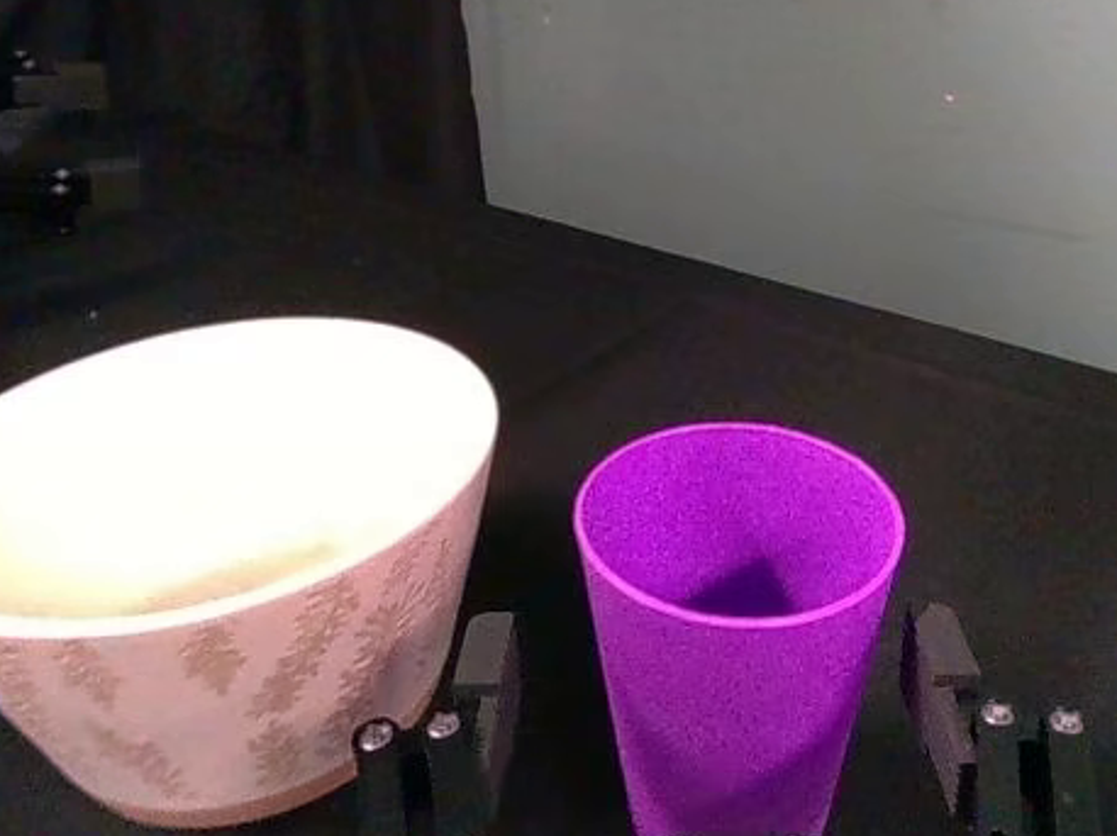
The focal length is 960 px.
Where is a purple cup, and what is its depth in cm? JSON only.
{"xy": [740, 542], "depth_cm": 22.0}
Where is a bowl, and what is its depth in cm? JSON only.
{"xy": [189, 552], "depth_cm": 27.3}
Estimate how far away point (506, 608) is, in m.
0.28
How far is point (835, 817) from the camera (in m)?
0.22
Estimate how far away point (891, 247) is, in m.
0.77
